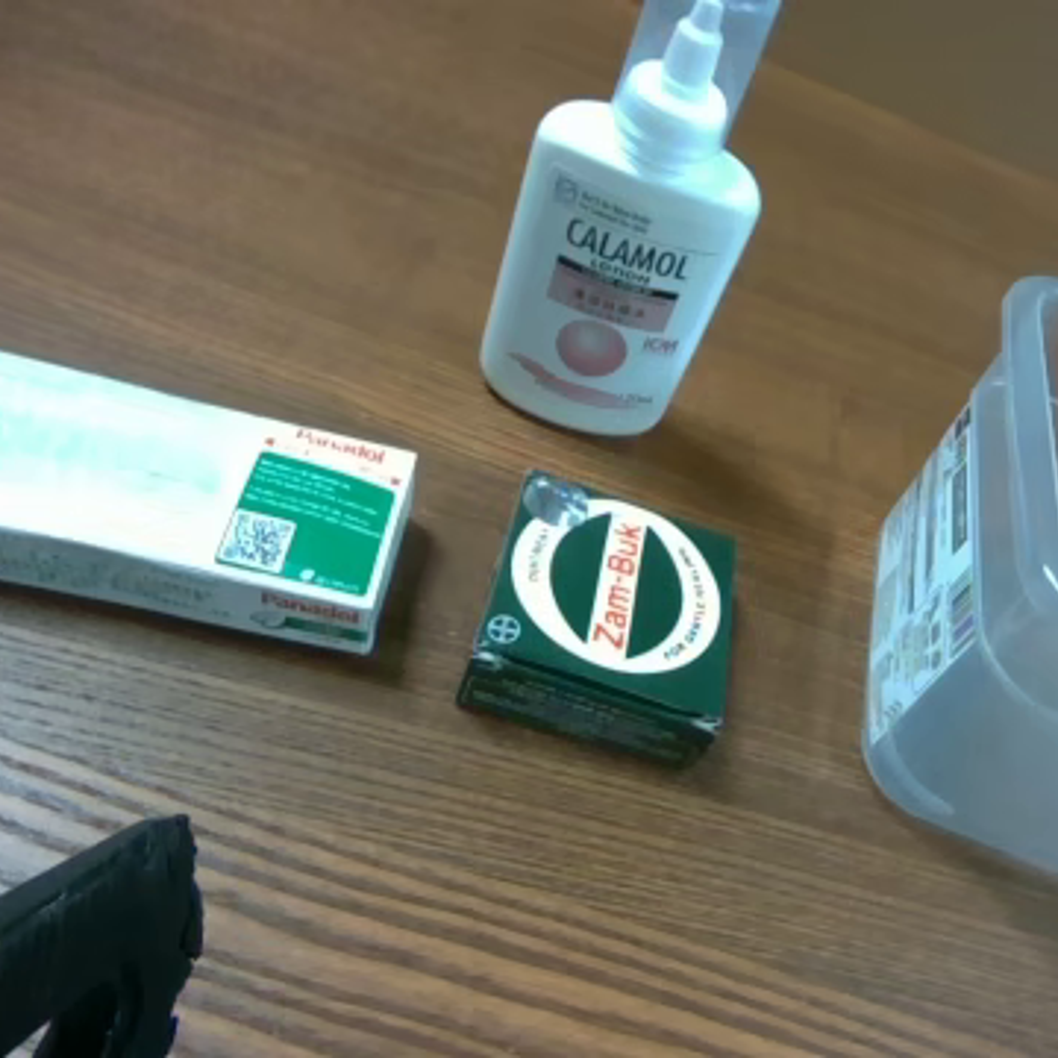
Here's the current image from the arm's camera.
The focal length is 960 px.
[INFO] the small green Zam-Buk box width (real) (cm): 6.0
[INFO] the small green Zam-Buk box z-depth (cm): 23.3
